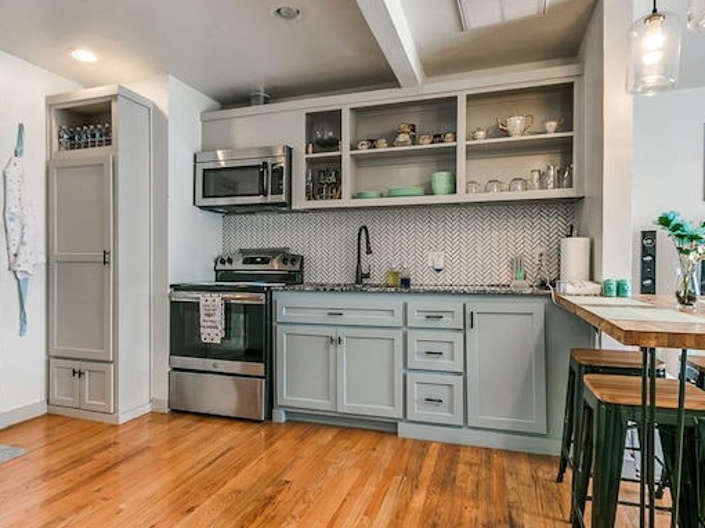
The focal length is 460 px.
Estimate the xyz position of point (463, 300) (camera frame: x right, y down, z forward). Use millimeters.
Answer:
(655, 217, 2739)

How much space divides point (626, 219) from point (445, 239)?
49.7 inches

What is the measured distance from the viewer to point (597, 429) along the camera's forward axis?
147 centimetres

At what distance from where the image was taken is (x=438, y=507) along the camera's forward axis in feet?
6.64

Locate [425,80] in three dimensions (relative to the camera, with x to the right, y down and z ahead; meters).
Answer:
(0.52, -1.33, 3.35)

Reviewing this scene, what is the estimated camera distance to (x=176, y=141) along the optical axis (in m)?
3.37

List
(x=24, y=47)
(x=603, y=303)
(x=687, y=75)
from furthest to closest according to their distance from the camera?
(x=687, y=75) > (x=24, y=47) > (x=603, y=303)

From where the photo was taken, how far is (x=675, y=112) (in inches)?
148

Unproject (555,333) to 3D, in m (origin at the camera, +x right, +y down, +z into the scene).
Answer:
(1.13, 0.39, 2.61)

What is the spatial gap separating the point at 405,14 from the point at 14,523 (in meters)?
3.04

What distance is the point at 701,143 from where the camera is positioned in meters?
3.71

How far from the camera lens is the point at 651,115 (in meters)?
3.78

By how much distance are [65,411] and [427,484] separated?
2.55 meters

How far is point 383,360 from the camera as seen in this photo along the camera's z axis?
113 inches

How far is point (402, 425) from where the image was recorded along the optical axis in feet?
9.33

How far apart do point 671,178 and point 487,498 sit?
3.09m

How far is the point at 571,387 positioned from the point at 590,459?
0.54m

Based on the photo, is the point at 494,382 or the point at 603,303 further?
the point at 494,382

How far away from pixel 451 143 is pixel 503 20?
77 cm

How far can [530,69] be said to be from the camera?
10.3 feet

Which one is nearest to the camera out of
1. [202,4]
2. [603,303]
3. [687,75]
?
[603,303]

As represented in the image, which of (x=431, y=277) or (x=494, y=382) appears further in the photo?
(x=431, y=277)

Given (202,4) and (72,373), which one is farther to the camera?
(72,373)
